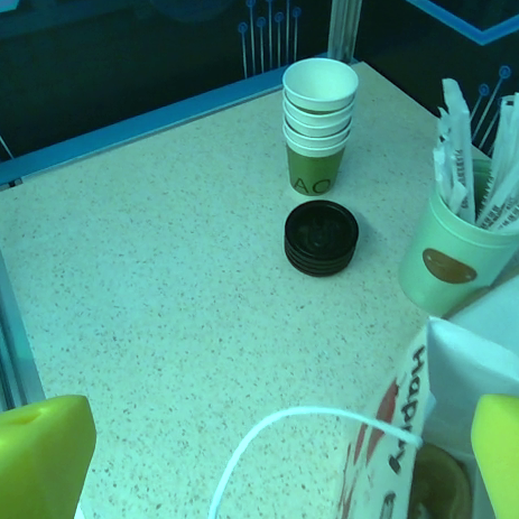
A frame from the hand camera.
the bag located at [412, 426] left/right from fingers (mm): right 64
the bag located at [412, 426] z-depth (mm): 212
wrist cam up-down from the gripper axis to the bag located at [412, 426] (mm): down 97
